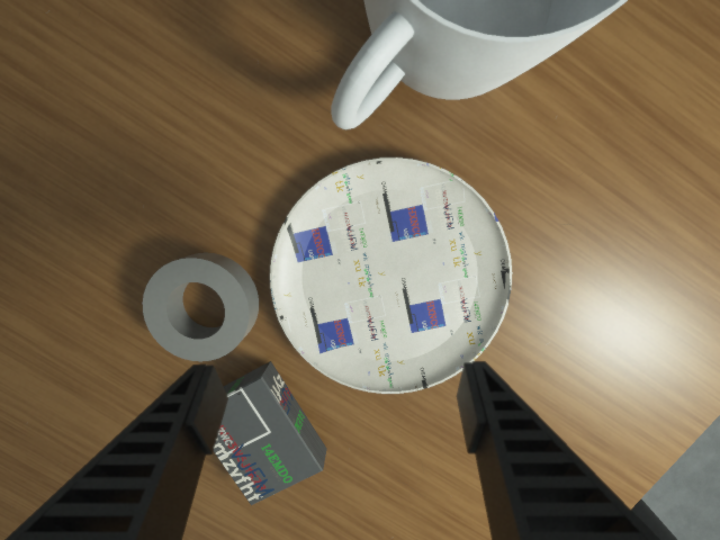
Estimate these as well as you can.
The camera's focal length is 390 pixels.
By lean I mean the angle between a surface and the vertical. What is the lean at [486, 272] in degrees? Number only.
69

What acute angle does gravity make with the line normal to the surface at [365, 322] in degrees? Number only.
0

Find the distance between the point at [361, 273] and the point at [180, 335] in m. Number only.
0.105

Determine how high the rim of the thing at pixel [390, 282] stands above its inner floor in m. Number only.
0.009

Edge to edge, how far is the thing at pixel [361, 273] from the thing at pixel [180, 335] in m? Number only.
0.012

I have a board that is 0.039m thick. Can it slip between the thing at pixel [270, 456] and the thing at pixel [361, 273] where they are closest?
No

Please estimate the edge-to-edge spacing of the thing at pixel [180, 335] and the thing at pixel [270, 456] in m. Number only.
0.020

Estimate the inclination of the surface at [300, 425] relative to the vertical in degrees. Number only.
1

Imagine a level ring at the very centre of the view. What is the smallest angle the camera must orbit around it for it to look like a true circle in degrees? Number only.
11

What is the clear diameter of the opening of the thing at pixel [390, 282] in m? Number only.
0.128

